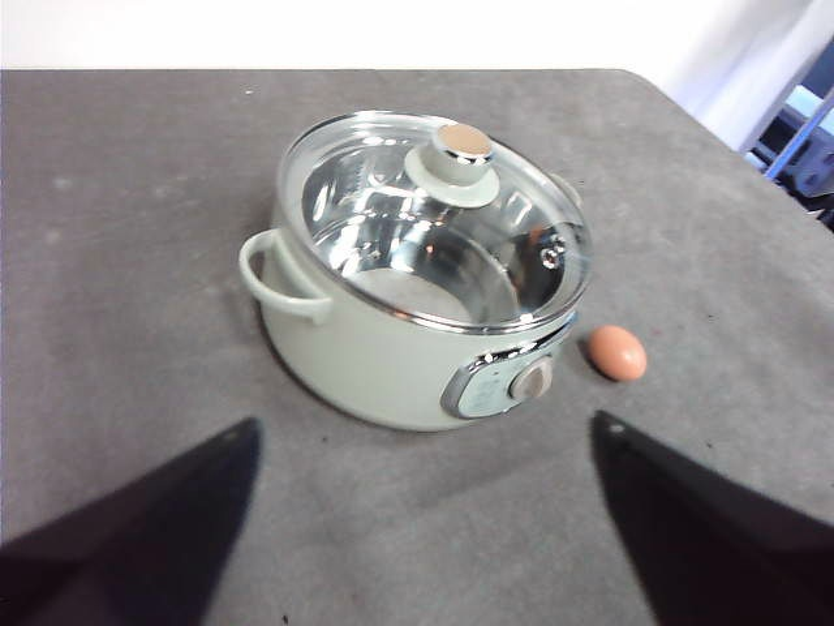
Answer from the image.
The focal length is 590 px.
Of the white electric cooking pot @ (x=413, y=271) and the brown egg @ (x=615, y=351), the white electric cooking pot is taller.
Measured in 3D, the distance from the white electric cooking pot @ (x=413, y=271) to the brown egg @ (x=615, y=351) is 20.0 cm.
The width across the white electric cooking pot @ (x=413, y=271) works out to 21.5 cm.
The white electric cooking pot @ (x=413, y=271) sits 54.8 cm from the camera.
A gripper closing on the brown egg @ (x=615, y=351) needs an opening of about 5.8 cm.
